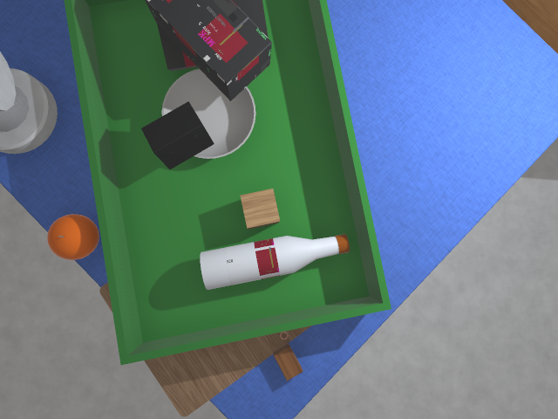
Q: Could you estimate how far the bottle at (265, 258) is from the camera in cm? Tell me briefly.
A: 57.1 centimetres from the camera.
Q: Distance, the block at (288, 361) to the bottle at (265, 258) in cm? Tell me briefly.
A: roughly 17.4 centimetres
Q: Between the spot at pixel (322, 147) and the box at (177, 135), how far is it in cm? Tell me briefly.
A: roughly 24.7 centimetres
